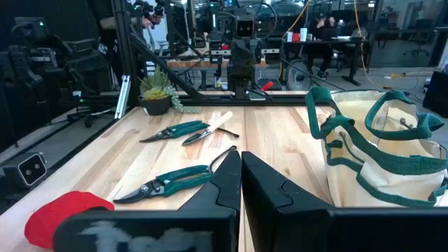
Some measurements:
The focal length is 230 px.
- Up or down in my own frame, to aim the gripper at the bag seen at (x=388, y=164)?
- Down
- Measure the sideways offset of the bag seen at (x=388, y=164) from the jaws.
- 153 mm to the right
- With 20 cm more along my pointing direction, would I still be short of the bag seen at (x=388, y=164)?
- No
